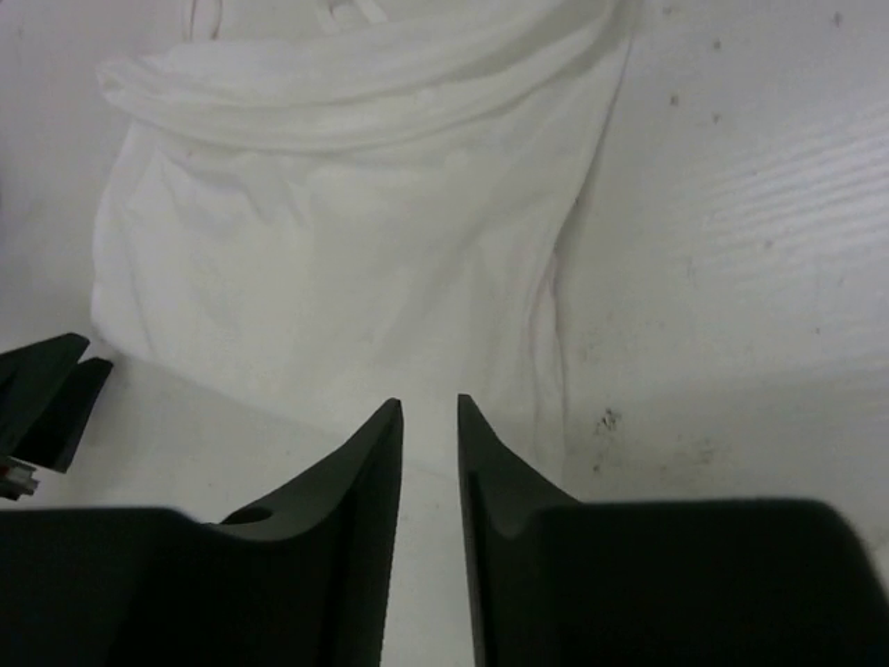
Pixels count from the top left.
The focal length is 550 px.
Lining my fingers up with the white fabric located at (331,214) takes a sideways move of 4.9 centimeters to the left.
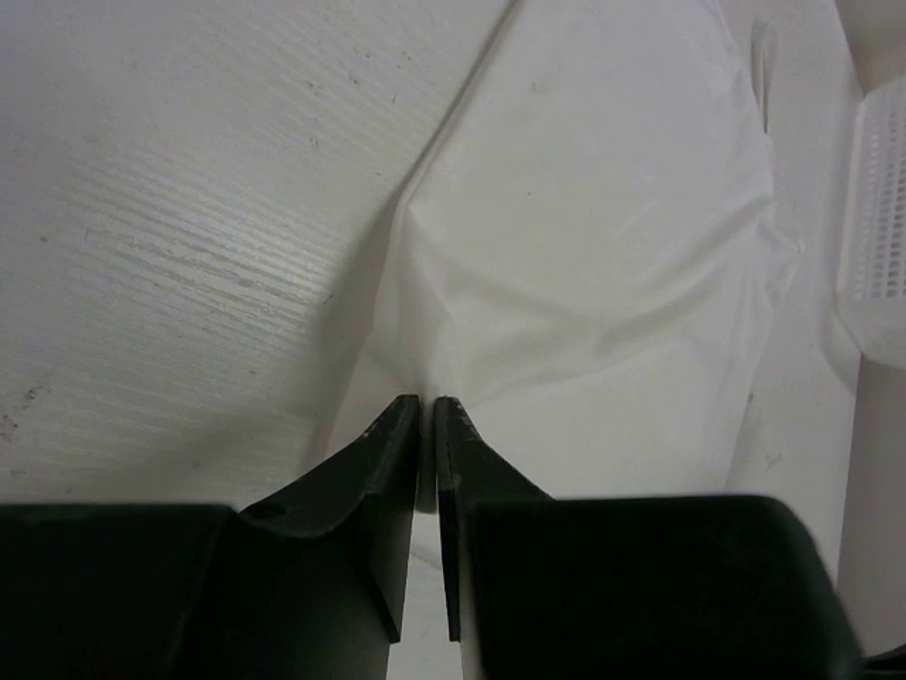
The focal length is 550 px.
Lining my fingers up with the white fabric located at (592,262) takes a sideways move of 7.6 centimeters to the right.
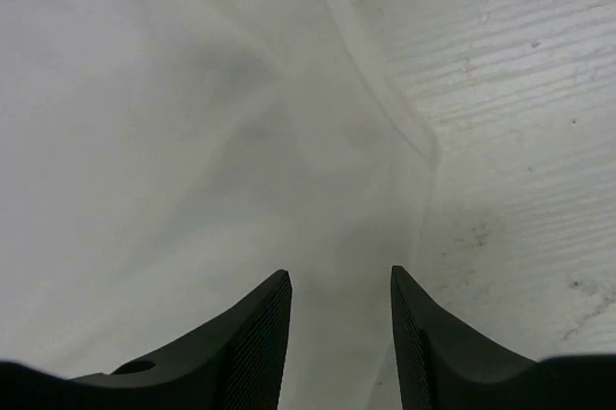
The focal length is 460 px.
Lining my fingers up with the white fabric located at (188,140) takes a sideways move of 6.2 centimeters to the left.
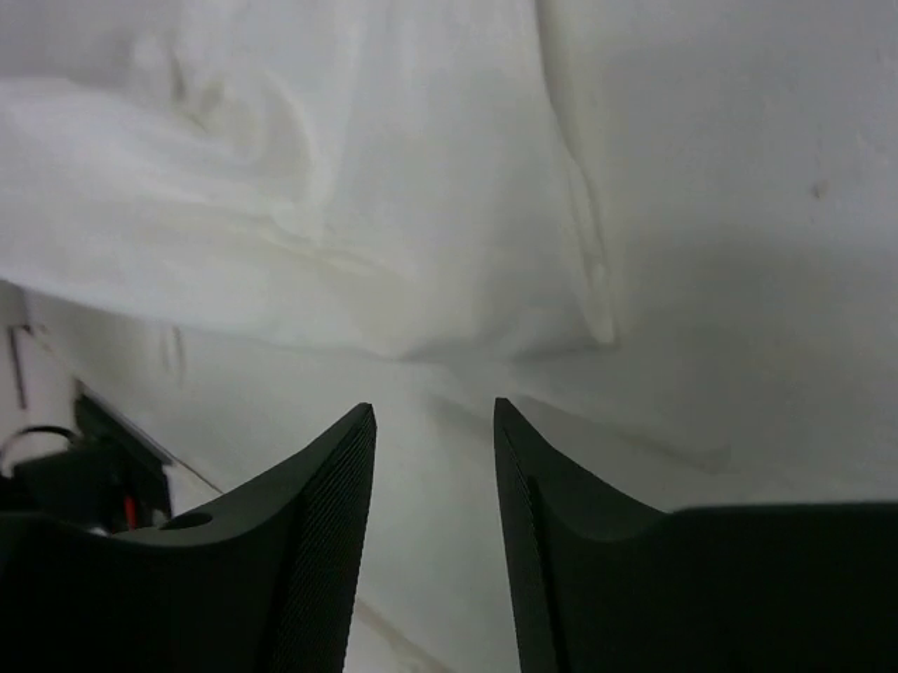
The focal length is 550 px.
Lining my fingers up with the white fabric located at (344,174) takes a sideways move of 3.1 centimeters to the left.
